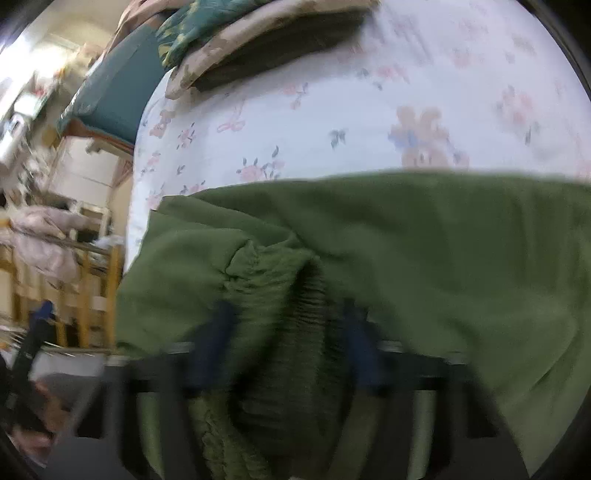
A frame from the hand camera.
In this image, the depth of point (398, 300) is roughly 11.5 centimeters.
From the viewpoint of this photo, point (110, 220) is 176.9 centimeters away.
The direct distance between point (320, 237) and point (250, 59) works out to 26.0 centimeters.
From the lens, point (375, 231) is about 13.1 centimeters away.
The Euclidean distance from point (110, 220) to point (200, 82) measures 221.3 centimeters.
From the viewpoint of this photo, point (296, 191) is 16.4 centimeters away.
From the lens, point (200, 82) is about 25.8 centimeters away.
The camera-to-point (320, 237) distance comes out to 14.7 centimeters.
